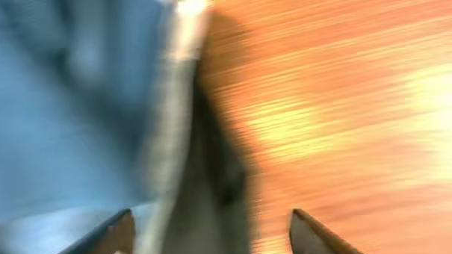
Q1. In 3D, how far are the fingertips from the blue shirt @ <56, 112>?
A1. about 5.0 in

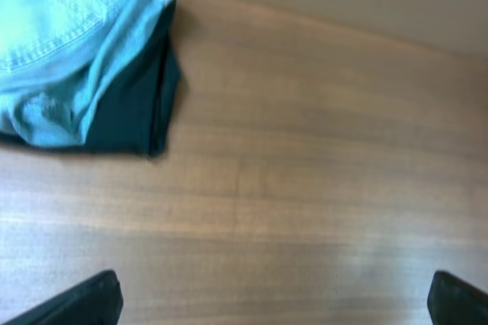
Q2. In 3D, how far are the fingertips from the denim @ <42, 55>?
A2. about 14.0 in

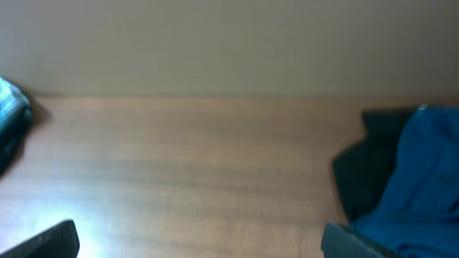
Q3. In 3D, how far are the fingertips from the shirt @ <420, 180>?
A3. about 16.6 in

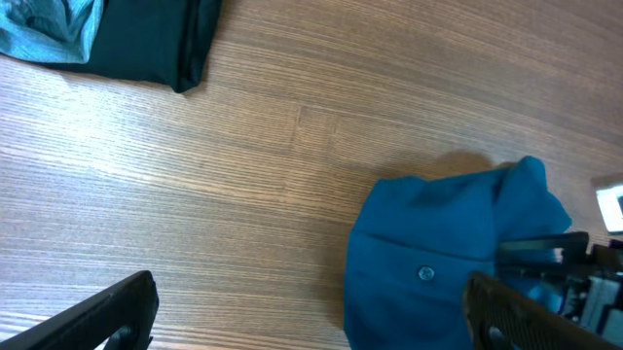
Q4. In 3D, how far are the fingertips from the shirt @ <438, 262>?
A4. about 8.4 in

